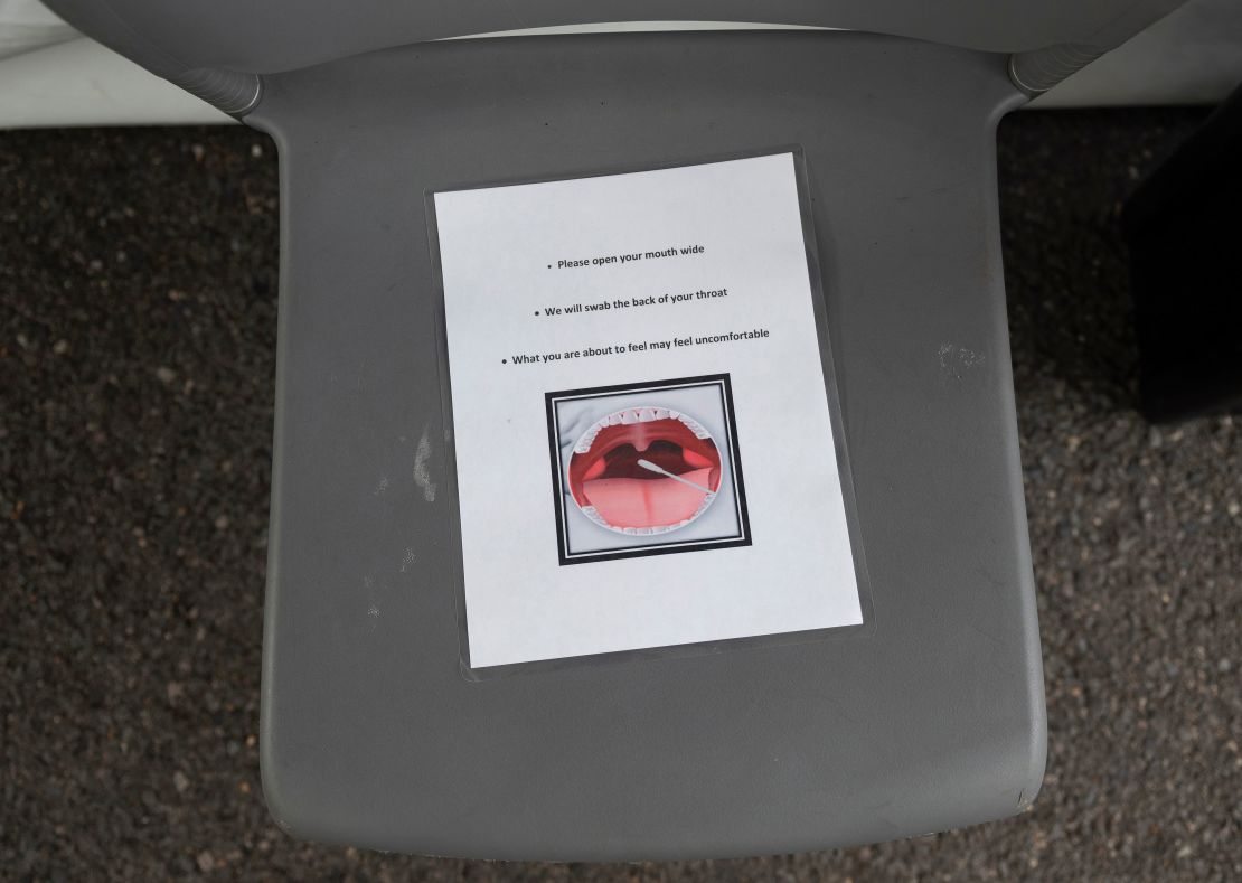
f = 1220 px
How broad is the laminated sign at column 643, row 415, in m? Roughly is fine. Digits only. 0.22
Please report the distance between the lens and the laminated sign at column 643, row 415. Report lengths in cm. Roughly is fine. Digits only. 69
